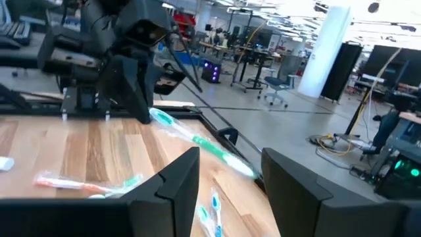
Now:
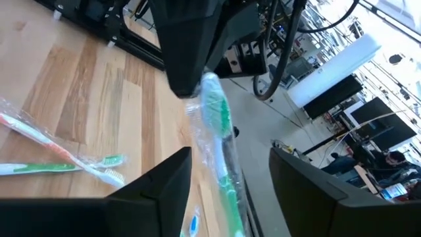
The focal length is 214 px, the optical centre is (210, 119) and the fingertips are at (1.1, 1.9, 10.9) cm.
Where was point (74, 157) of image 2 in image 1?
[102, 187]
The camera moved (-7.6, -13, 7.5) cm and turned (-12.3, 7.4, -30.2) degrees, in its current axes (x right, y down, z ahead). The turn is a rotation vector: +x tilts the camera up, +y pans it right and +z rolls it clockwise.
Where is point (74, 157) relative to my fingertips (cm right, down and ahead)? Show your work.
Same point in image 1: (102, 187)
Lens distortion: small
Without the rotation = (102, 187) rotated by (12.3, -7.4, 30.2) degrees = (58, 70)
Disparity in y = 70 - 157 = -87 px
Pixels from centre = 70 - 119 = -49 px
Depth = (focal length * move down - pixels from centre * move ahead) / disparity = (214 * (-13) - (-49) * 7.5) / (-87) = (-2782 - (-367.5)) / (-87) = -2414.5 / (-87) = 27.8 cm
Right of the camera: about -18.0 cm
Down from the camera: about 4.9 cm
From the fingertips = (right, down, depth) - fingertips = (-18.0, 4.9, 27.8) - (1.1, 1.9, 10.9) = (-19.1, 3.0, 16.9) cm
Between the fingers? no
